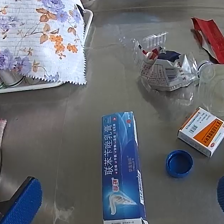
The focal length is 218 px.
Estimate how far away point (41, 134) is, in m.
0.299
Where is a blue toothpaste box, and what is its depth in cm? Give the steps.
Location: (122, 170)
Opposite edges: (102, 181), (141, 176)
Size in pixels = √((141 − 102)² + (181 − 176)²) = 39 px
Real size ≈ 4.2 cm
Depth = focal length × real size ÷ size in pixels = 218 × 4.2 ÷ 39 = 23.5 cm
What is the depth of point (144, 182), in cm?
24.7
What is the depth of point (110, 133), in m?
0.260
